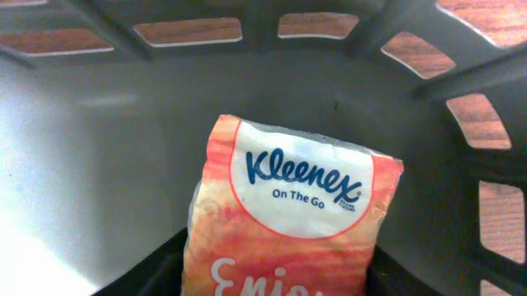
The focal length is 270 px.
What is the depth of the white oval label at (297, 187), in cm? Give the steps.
Physical span ≈ 3.3 cm
Opposite edges: (231, 170), (368, 205)
Apparent span = √((368 - 231)² + (205 - 170)²) = 141 px
Depth = focal length · physical span / apparent span = 270 · 3.3 / 141 = 6.3 cm
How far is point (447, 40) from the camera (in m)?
0.060
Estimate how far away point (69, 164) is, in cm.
9.2
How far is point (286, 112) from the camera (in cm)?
8.9
